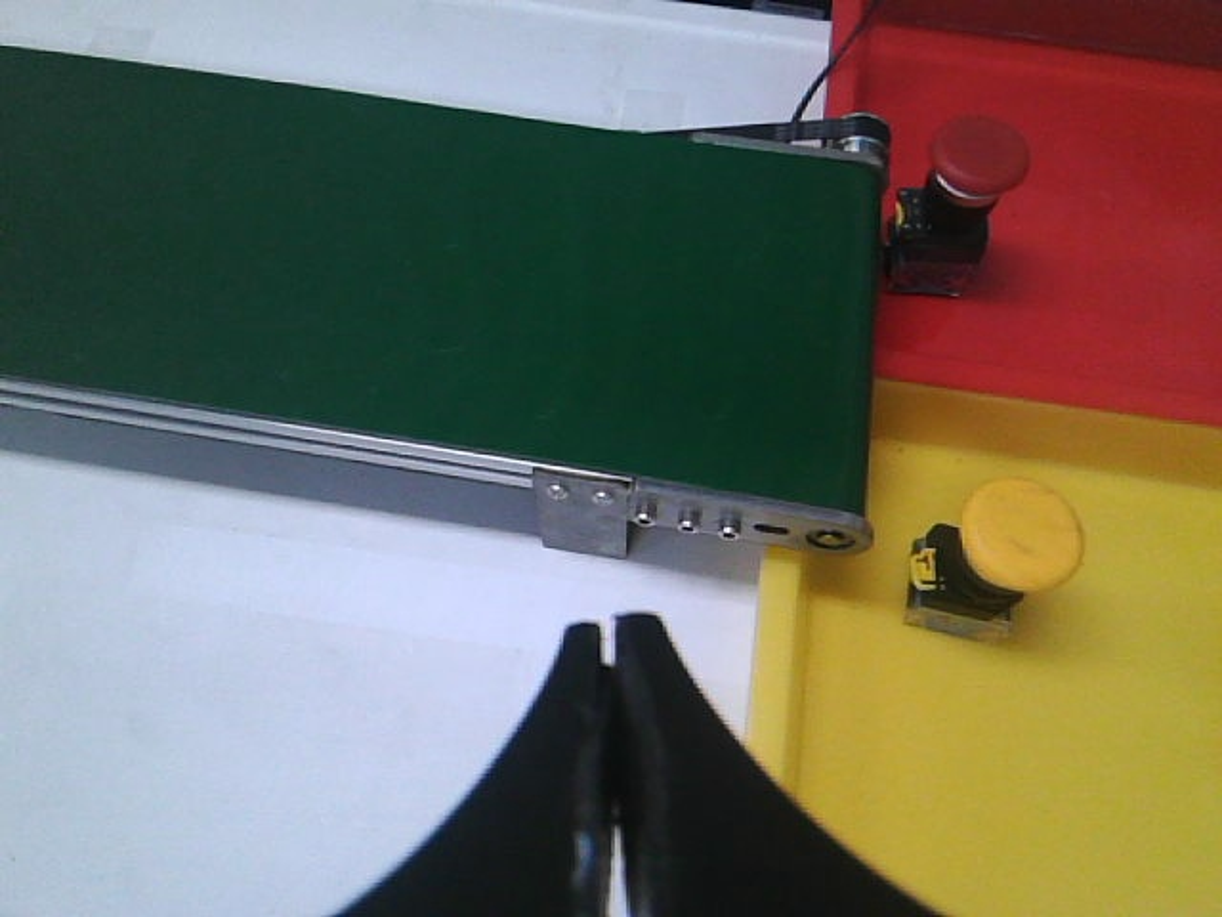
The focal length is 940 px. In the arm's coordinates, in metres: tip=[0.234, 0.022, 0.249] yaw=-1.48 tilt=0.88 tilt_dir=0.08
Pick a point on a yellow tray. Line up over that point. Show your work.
Yellow tray: at (1033, 772)
Going straight down, the gripper lands at: (620, 874)
Error right in the image: about 0.145 m
Error up in the image: about 0.031 m
Image right, in the arm's axes = (cos(yaw), sin(yaw)) = (cos(-1.48), sin(-1.48)) = (0.091, -0.996)
Image up, in the arm's axes = (-sin(yaw), cos(yaw)) = (0.996, 0.091)
Move = error right * image right + error up * image up = 0.145 * (0.091, -0.996) + 0.031 * (0.996, 0.091) = (0.044, -0.142) m
Target = tip + move = (0.234, 0.022) + (0.044, -0.142) = (0.278, -0.120) m
Length of the move = sqrt(0.044^2 + (-0.142)^2) = 0.149 m
Lined up already (within 0.02 m)? 0.149 >= 0.02, so no
